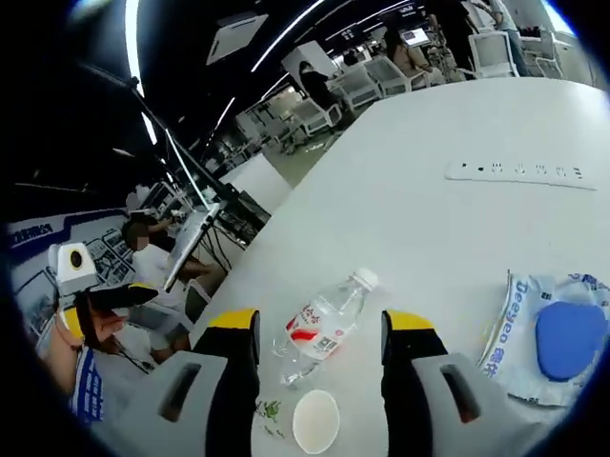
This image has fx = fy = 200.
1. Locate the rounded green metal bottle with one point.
Not visible
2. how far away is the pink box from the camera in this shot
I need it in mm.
No pink box visible
3. Say how far the spot at column 410, row 328 is from the spot at column 480, row 216. I need it in mm.
213
4. Can you see a bottle? True or false?
True
